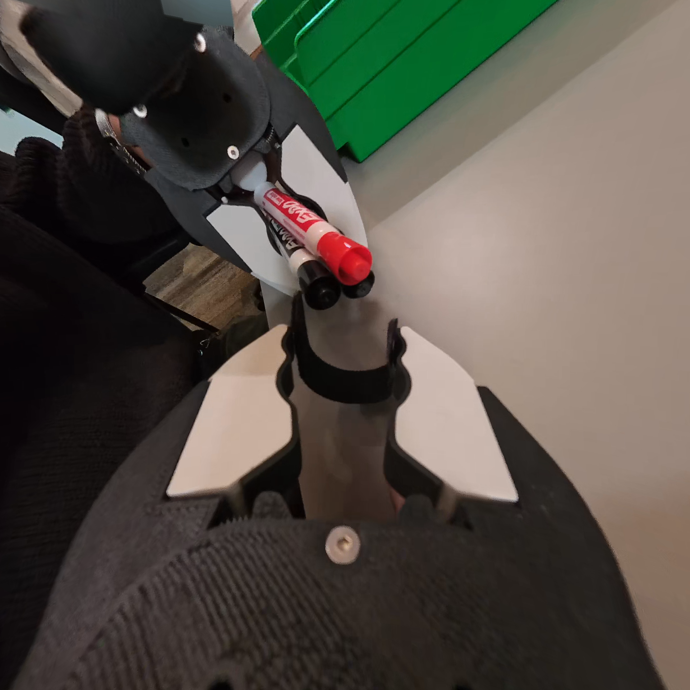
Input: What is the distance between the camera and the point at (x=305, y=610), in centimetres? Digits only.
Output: 4.3
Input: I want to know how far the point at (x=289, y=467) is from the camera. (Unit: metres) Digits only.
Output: 0.073
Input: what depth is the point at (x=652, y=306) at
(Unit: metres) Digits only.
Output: 0.125
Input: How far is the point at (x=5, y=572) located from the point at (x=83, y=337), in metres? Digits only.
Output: 0.167
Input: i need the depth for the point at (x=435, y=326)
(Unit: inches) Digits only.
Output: 6.8
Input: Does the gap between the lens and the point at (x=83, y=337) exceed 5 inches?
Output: yes
